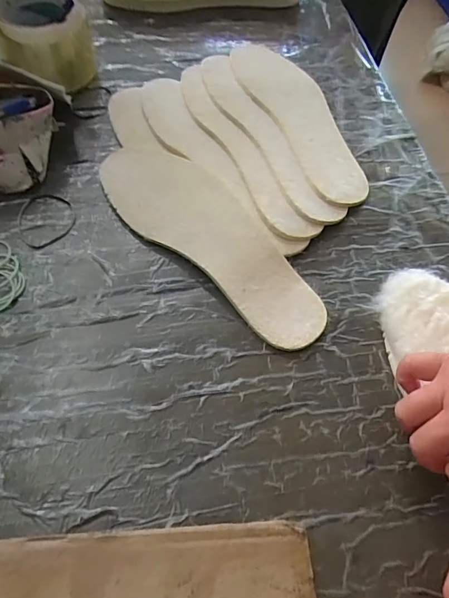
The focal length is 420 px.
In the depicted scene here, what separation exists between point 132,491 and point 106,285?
17.4 centimetres

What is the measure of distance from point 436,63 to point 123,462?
80.58 inches

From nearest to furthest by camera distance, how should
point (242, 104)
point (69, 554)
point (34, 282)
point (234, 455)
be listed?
point (69, 554) < point (234, 455) < point (34, 282) < point (242, 104)

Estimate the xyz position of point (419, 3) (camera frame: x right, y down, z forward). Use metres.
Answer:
(0.844, -1.280, 1.830)

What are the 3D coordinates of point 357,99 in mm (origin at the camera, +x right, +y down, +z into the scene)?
(163, -245, 518)

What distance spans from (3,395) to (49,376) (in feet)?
0.12

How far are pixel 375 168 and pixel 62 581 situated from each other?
45.8 cm

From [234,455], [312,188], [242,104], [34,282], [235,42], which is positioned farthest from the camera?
[235,42]

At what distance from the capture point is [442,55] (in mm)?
1746

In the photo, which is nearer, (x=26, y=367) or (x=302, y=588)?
(x=302, y=588)

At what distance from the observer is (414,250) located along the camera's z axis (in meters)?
0.41

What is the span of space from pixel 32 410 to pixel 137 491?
10.3cm

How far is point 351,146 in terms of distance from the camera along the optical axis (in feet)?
1.57

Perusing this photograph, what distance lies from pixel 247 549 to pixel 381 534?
0.10m

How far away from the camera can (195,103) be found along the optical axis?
47.1 cm

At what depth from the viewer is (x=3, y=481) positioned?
0.30 m

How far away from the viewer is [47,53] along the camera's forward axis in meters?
0.45

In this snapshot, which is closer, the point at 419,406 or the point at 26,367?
the point at 419,406

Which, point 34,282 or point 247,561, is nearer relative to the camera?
point 247,561

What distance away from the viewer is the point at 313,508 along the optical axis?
11.86 inches

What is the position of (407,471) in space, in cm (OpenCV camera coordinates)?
(13.5, 12.7, 31.3)

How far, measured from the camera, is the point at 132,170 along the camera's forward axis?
1.423 ft

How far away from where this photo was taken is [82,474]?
30.7 cm
